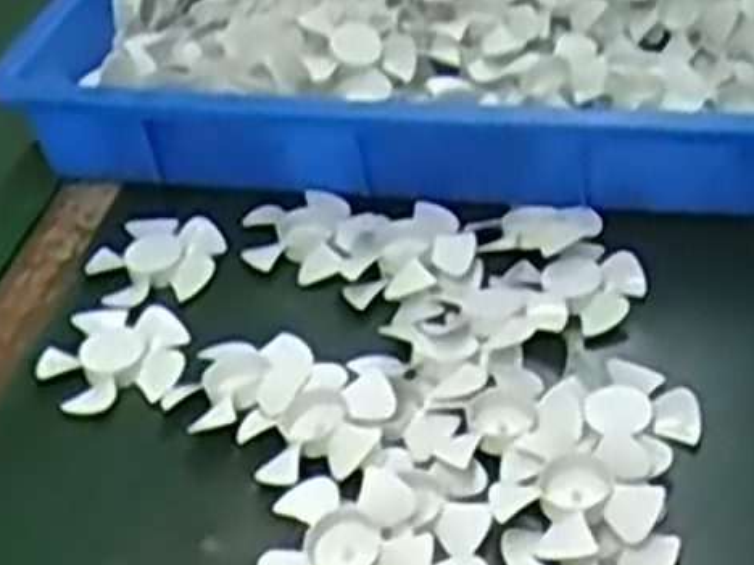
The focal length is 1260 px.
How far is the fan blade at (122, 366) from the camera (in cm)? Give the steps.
Edge pixels: (34, 370), (190, 340)
True size ≈ 8.0 cm
Size in the image = √((190 - 34)² + (370 - 340)²) = 159 px
Depth = focal length · true size / size in the image = 1260 · 8.0 / 159 = 63.4 cm
